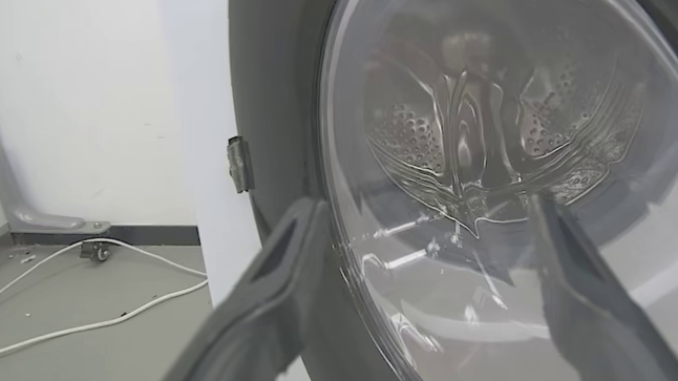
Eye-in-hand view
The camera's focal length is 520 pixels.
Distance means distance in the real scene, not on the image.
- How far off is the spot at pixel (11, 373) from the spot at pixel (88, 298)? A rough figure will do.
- approximately 21 centimetres
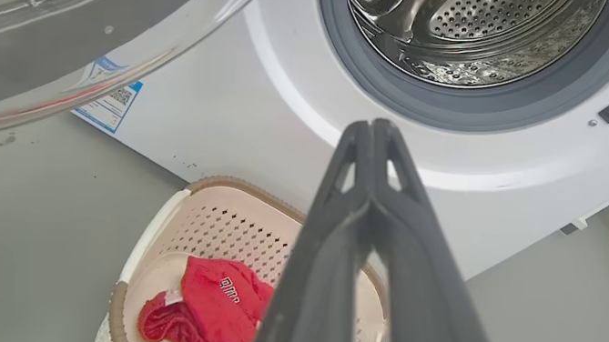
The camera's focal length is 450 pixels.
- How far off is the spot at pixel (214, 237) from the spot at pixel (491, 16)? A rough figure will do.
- approximately 60 centimetres
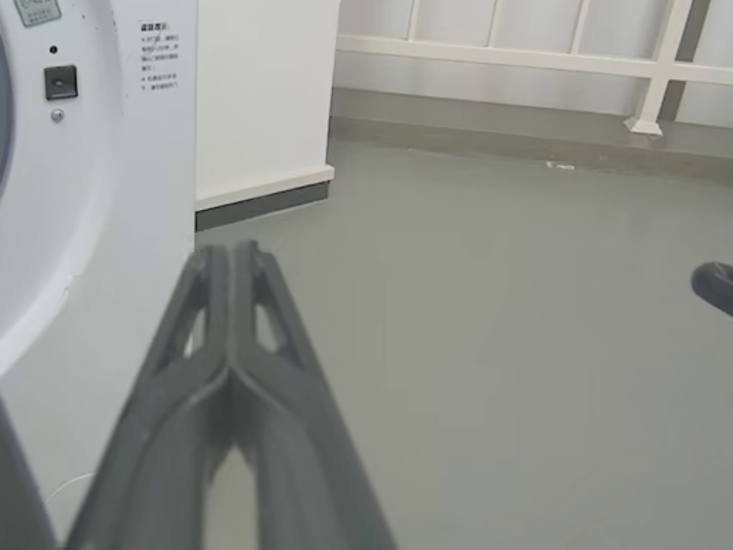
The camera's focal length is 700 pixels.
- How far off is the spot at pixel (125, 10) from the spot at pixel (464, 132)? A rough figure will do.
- approximately 140 centimetres
